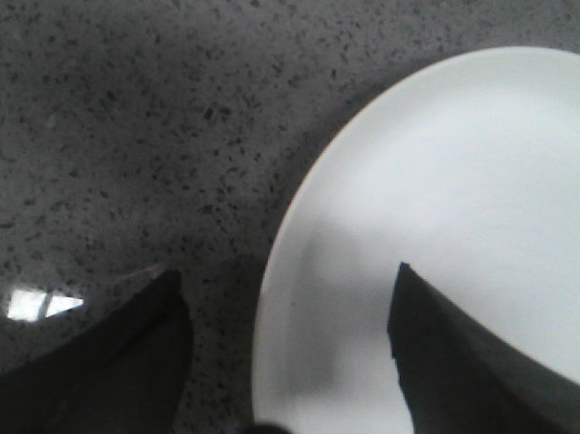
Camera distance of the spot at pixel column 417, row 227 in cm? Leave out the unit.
15.3
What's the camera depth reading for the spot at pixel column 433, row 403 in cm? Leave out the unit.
9.3
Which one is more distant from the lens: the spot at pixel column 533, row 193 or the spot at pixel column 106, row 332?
spot at pixel column 533, row 193
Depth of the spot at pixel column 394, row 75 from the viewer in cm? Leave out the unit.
15.6
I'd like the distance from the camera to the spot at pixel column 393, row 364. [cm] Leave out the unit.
14.9
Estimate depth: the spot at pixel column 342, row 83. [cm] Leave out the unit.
15.1
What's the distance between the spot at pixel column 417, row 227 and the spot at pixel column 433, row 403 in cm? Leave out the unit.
6.9
